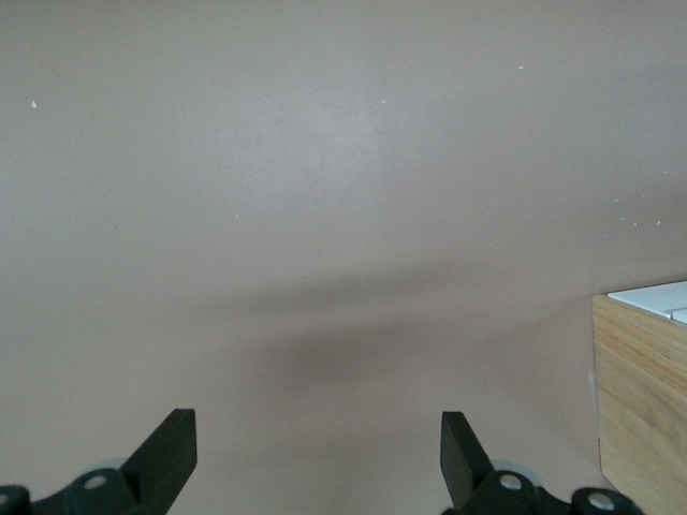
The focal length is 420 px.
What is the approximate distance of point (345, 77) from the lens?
47.9cm

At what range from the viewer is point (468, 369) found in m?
0.553

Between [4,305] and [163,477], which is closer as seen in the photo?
[163,477]

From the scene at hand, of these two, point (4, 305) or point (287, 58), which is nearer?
point (287, 58)

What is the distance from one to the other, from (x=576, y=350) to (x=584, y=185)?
0.718 ft

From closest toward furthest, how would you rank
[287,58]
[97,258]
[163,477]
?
[163,477] < [287,58] < [97,258]

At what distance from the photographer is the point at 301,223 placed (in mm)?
509

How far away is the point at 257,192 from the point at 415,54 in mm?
245

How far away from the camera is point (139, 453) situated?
0.391 ft

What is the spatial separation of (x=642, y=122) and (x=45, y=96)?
0.705 metres

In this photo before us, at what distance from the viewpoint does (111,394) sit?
54.3cm

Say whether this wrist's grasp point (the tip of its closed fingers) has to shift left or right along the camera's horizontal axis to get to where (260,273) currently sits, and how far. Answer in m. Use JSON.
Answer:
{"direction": "left", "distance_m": 0.097}

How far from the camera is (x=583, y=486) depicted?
1.938 feet

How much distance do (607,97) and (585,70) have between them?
42 mm

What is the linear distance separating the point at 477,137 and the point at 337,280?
0.242m

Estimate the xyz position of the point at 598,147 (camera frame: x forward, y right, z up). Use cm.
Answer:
(50.5, 30.8, 14.0)

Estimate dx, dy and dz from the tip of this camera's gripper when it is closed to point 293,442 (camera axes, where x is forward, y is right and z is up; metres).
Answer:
(0.400, -0.062, -0.183)

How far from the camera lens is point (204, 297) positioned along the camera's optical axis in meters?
0.522

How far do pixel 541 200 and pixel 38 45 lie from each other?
61.2 centimetres

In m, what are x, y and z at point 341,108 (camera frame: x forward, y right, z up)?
(0.485, -0.006, 0.179)

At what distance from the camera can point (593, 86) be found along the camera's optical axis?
491 mm

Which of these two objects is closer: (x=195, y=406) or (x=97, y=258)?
(x=97, y=258)

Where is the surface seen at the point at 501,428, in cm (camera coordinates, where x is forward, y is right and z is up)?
(57.1, 21.4, -23.0)

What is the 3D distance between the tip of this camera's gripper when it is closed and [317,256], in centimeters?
36.1

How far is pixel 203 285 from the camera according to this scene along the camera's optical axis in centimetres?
52.0

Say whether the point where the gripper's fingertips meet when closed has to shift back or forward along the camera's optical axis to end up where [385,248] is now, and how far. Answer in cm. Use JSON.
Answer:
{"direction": "forward", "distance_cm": 35.5}

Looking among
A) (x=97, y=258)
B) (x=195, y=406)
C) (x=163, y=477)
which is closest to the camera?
(x=163, y=477)
